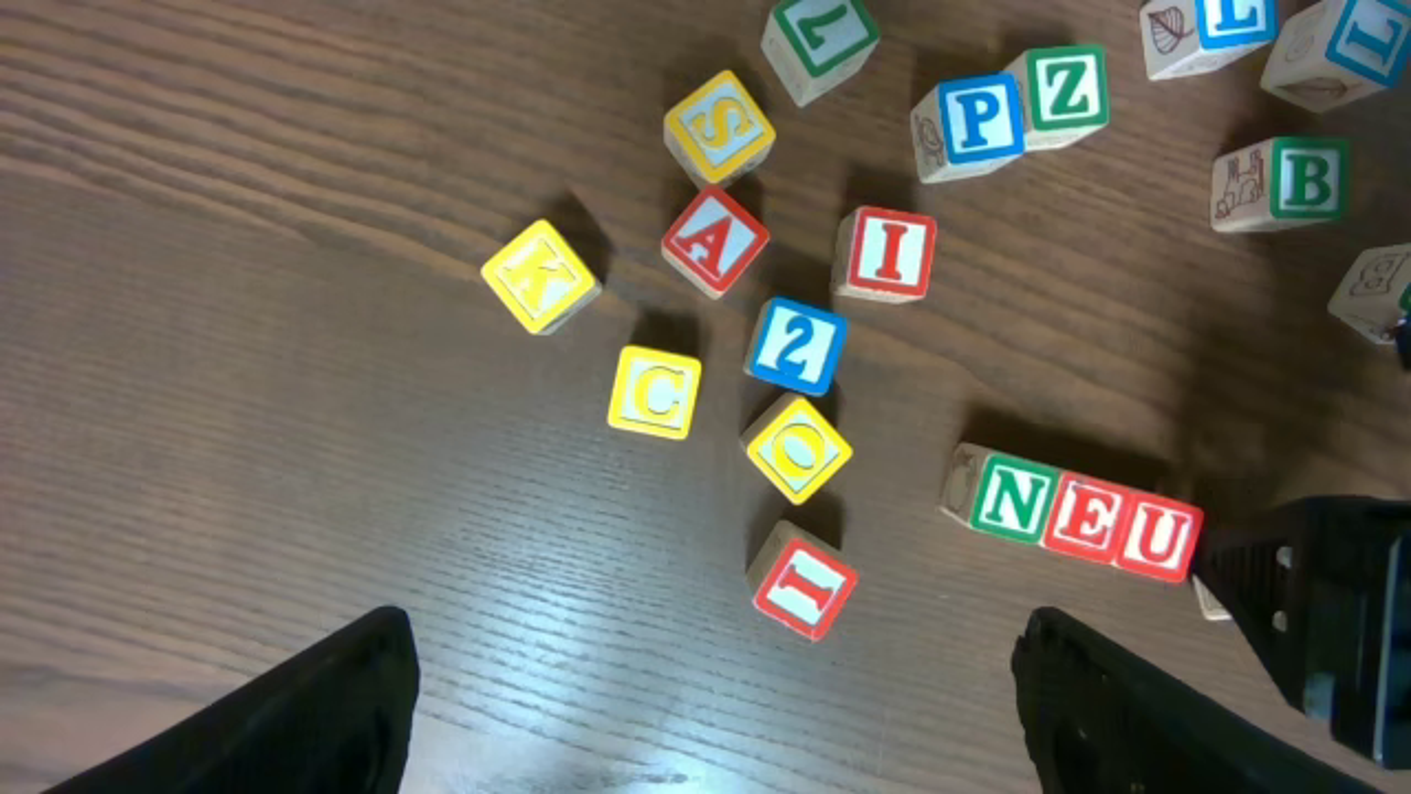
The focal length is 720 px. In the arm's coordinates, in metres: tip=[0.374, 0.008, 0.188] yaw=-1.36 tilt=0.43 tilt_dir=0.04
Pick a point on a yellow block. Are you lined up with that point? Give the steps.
Yellow block: pixel (658, 376)
Spot straight below the gripper: (671, 463)
Error right in the picture ≈ -0.006 m
Error up in the picture ≈ 0.036 m
Picture right, in the arm's axes = (cos(yaw), sin(yaw)) = (cos(-1.36), sin(-1.36)) = (0.209, -0.978)
Picture up, in the arm's axes = (-sin(yaw), cos(yaw)) = (0.978, 0.209)
Move = error right × picture right + error up × picture up = -0.006 × (0.209, -0.978) + 0.036 × (0.978, 0.209) = (0.034, 0.013) m
New position = tip + move = (0.374, 0.008) + (0.034, 0.013) = (0.408, 0.021) m
Distance to move = √(0.034² + 0.013²) = 0.036 m
Lined up (within 0.02 m)? 0.036 ≥ 0.02, so no
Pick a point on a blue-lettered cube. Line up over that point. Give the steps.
Blue-lettered cube: pixel (801, 331)
Spot straight below the gripper: (671, 463)
Error right in the picture ≈ 0.046 m
Error up in the picture ≈ 0.052 m
Picture right, in the arm's axes = (cos(yaw), sin(yaw)) = (cos(-1.36), sin(-1.36)) = (0.209, -0.978)
Picture up, in the arm's axes = (-sin(yaw), cos(yaw)) = (0.978, 0.209)
Move = error right × picture right + error up × picture up = 0.046 × (0.209, -0.978) + 0.052 × (0.978, 0.209) = (0.060, -0.034) m
New position = tip + move = (0.374, 0.008) + (0.060, -0.034) = (0.434, -0.026) m
Distance to move = √(0.060² + (-0.034)²) = 0.069 m
Already lined up (within 0.02 m)? 0.069 ≥ 0.02, so no
